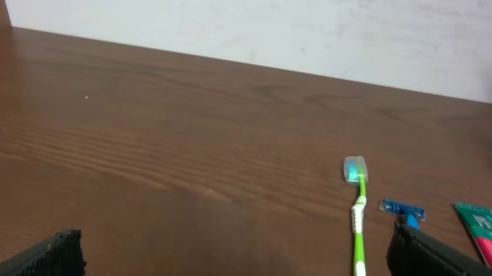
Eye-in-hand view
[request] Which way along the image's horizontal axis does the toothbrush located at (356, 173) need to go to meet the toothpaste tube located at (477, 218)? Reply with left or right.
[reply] right
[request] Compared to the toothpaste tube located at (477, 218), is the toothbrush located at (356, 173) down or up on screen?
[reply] up
